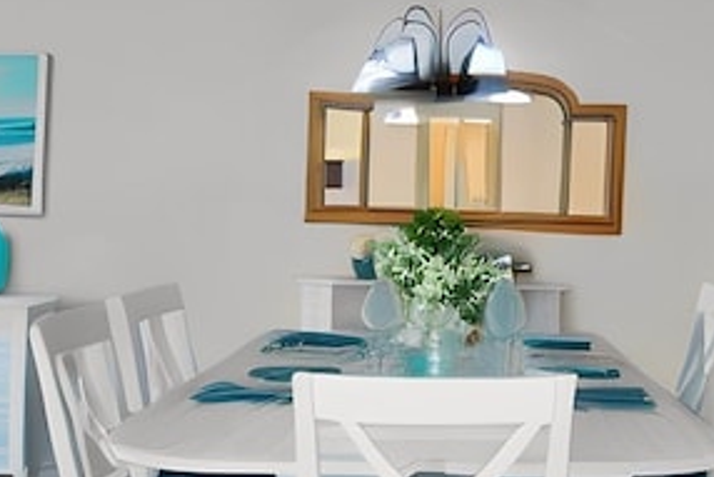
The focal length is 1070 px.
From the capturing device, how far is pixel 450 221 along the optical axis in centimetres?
275

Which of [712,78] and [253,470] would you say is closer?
[253,470]

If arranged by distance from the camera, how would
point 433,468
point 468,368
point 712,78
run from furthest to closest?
point 712,78, point 468,368, point 433,468

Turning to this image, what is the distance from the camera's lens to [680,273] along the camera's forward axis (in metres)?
4.33

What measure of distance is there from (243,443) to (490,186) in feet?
8.32

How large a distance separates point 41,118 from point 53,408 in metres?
2.56

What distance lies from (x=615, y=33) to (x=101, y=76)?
7.16ft

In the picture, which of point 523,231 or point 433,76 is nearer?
point 433,76

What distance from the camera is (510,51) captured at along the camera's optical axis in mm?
4392

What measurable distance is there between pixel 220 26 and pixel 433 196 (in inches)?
45.5

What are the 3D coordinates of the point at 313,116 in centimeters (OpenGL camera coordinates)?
(-18, 52, -450)

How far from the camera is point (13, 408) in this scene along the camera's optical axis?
171 inches

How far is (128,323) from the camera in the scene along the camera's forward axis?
2.97 metres

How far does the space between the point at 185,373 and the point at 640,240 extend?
6.56ft

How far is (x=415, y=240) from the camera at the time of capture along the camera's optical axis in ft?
8.97

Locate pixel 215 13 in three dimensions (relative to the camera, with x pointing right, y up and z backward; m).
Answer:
(-0.60, 0.96, -4.55)

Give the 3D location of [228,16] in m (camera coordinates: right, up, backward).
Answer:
(-0.54, 0.95, -4.54)

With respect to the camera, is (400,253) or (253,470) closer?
(253,470)

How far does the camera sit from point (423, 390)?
175 cm

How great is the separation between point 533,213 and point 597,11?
2.91 ft

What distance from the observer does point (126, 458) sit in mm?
2025

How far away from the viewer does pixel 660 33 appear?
432cm

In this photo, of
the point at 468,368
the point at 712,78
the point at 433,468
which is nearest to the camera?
the point at 433,468
